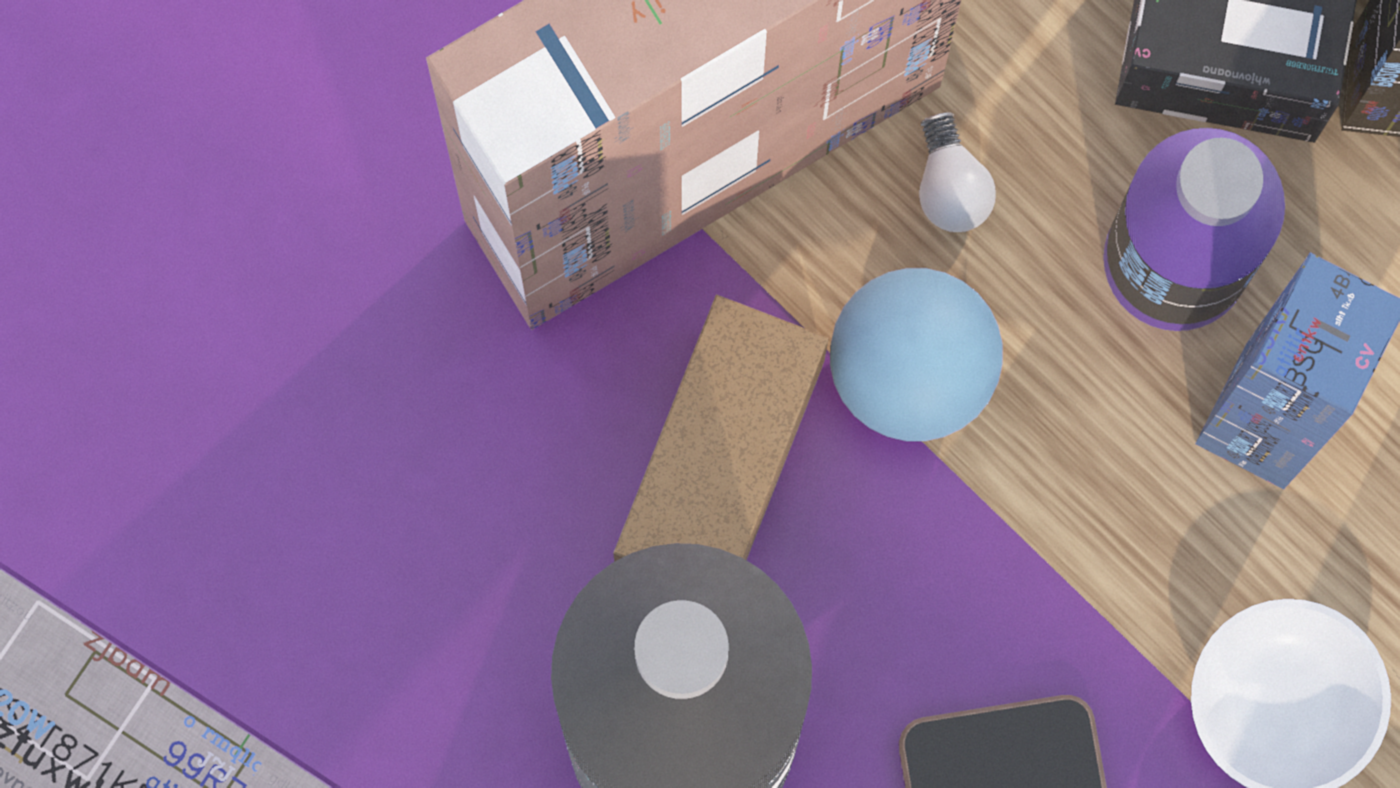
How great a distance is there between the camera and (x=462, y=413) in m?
1.767

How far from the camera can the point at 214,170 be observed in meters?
1.782

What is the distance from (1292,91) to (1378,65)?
0.135 ft

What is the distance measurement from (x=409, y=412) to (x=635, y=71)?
29.6 centimetres

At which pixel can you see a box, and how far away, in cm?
[1301, 372], 158.2 cm

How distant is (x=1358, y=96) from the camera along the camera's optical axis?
174.2 cm

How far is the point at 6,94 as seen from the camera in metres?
1.787

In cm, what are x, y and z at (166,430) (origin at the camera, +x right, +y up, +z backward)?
(-20.9, -1.4, -176.5)

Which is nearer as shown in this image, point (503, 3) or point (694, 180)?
point (694, 180)

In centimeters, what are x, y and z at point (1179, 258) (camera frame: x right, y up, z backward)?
(17.7, 5.0, -166.3)

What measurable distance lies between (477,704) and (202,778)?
0.750 meters

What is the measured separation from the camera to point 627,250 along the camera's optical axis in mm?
1731

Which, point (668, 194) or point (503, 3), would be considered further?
point (503, 3)

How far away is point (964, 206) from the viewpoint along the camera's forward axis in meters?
1.752

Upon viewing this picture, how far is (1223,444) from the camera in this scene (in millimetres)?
1737

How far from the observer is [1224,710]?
174.2cm

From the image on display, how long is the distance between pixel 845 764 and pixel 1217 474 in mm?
185
